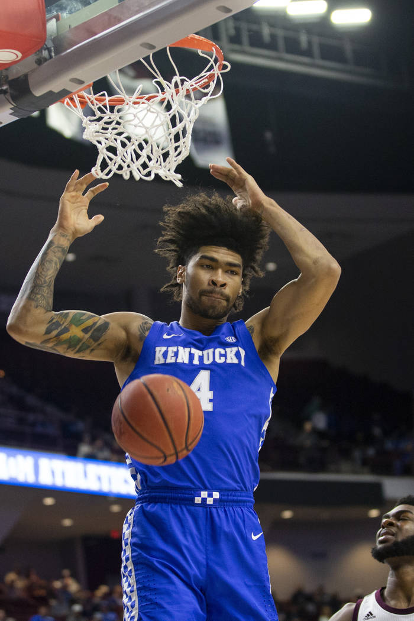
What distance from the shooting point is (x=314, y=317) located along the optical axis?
3.08m

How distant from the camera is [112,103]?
13.1ft

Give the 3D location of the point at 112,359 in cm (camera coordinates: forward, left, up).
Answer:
(314, 38, -19)

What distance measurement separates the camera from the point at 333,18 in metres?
13.3

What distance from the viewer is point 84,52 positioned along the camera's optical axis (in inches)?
131

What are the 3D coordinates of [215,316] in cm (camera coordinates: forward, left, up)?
(309, -3, -2)

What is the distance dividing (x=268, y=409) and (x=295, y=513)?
1609 centimetres

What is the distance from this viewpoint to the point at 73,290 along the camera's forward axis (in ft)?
64.7

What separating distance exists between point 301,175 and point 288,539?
923cm

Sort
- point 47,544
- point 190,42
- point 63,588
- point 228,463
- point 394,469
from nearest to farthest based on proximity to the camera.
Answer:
point 228,463 < point 190,42 < point 63,588 < point 394,469 < point 47,544

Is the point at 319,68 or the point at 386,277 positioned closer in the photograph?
the point at 319,68

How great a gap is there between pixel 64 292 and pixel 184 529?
17.5 m

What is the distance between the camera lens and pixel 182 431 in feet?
8.24

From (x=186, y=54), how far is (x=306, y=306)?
4832 millimetres

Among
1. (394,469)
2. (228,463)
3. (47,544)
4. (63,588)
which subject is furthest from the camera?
(47,544)

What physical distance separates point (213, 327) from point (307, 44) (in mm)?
12150

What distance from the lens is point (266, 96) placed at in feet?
50.1

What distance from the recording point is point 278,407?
774 inches

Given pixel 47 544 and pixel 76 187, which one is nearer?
pixel 76 187

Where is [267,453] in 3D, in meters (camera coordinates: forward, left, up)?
(17.33, -1.34, -3.15)

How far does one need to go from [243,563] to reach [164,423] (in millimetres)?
581

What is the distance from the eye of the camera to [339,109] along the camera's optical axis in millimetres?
15289

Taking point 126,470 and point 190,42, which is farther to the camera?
point 126,470
